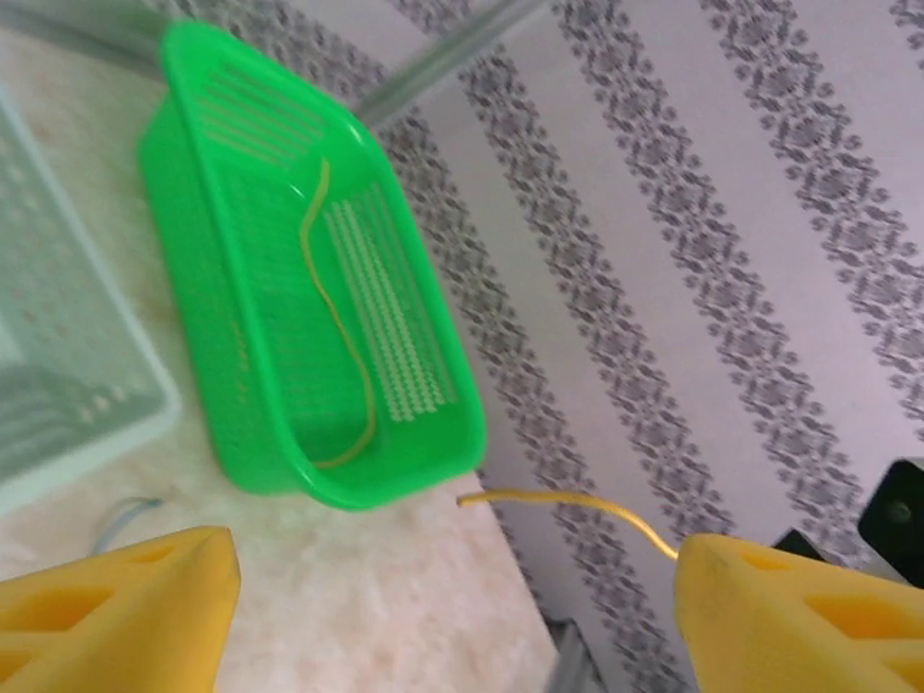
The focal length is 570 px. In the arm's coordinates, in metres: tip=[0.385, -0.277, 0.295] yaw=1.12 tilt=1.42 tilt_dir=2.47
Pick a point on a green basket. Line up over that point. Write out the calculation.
Green basket: pixel (217, 361)
Spot straight below the gripper: left of the image
Gap right in the image: about 0.043 m
Gap up in the image: about 0.226 m
Image right, in the arm's axes = (cos(yaw), sin(yaw)) = (cos(1.12), sin(1.12)) = (0.436, 0.900)
Image up, in the arm's axes = (-sin(yaw), cos(yaw)) = (-0.900, 0.436)
Move = gap right * image right + gap up * image up = 0.043 * (0.436, 0.900) + 0.226 * (-0.900, 0.436) = (-0.185, 0.137) m
Goal = tip + move = (0.385, -0.277) + (-0.185, 0.137) = (0.200, -0.140) m
Distance to move = sqrt((-0.185)^2 + 0.137^2) = 0.230 m
Lined up already (within 0.02 m)? 0.230 >= 0.02, so no
